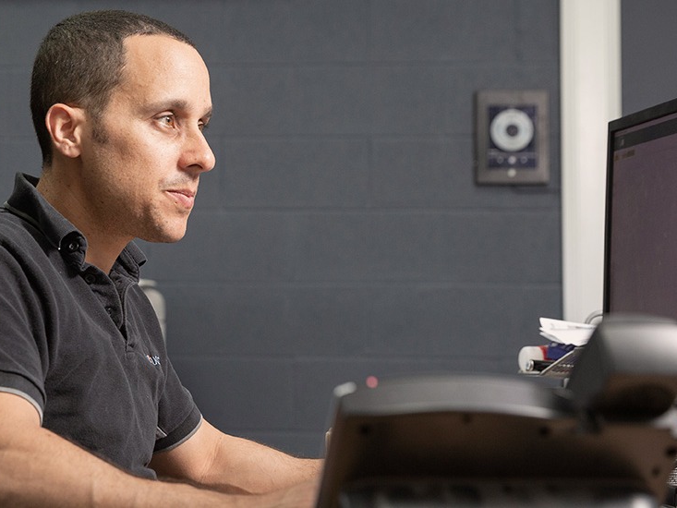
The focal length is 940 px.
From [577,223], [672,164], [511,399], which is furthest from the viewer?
[577,223]

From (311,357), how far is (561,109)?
99 cm

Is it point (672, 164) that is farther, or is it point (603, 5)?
point (603, 5)

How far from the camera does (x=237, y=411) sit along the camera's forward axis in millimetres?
2688

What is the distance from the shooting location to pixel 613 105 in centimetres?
268

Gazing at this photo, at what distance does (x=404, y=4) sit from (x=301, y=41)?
0.31 metres

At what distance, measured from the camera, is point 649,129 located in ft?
4.79

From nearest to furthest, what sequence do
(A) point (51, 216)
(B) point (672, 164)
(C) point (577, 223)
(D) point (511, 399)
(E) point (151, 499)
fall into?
1. (D) point (511, 399)
2. (E) point (151, 499)
3. (A) point (51, 216)
4. (B) point (672, 164)
5. (C) point (577, 223)

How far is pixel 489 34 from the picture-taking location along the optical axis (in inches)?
106

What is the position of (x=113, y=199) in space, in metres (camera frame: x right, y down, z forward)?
(-0.33, -0.08, 1.36)

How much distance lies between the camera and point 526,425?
1.60ft

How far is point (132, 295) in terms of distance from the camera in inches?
57.4

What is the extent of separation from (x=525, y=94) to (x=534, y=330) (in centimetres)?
66

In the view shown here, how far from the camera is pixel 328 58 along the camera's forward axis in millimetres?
2705

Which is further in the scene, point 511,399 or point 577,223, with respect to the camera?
point 577,223

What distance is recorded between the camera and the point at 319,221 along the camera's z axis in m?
2.69

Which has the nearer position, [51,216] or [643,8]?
[51,216]

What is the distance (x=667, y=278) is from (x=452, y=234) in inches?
51.5

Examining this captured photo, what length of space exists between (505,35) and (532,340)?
2.82 ft

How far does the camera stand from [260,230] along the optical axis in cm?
268

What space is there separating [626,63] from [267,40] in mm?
1017

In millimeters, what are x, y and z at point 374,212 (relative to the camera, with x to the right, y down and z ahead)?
(102, -117, 2694)

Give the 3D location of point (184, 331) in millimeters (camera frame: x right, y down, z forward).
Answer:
(-439, 220, 2667)
